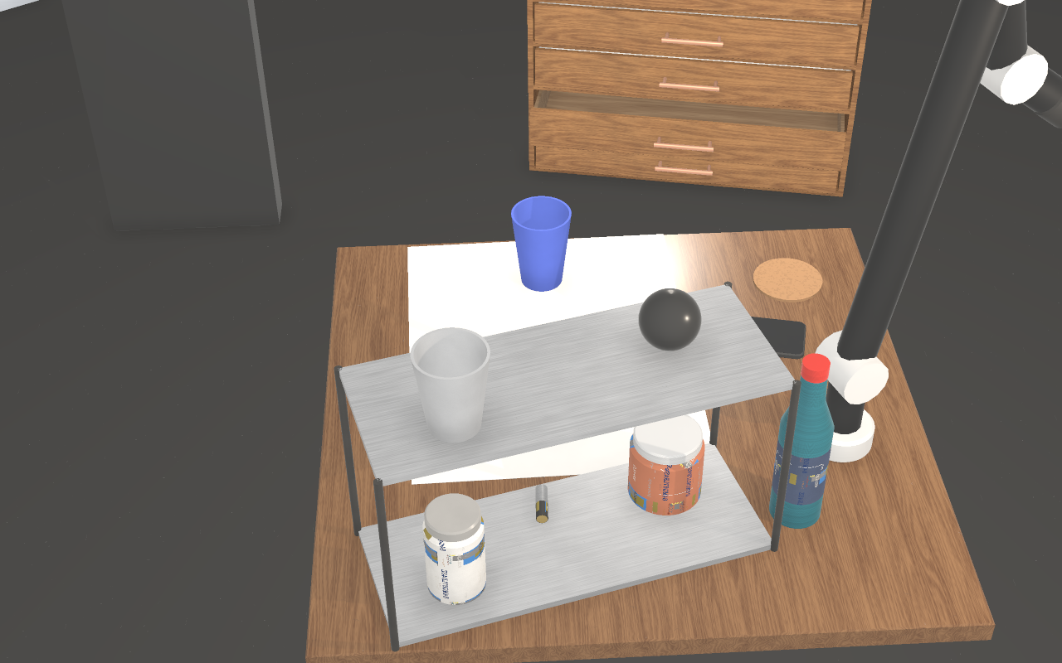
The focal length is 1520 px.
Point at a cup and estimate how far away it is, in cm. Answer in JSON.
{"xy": [541, 240], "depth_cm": 204.0}
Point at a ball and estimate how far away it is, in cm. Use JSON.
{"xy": [669, 319], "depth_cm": 157.2}
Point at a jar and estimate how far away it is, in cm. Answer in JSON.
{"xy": [666, 465], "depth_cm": 171.7}
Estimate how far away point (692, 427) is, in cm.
174.3
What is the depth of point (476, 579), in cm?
165.1
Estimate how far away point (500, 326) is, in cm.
205.3
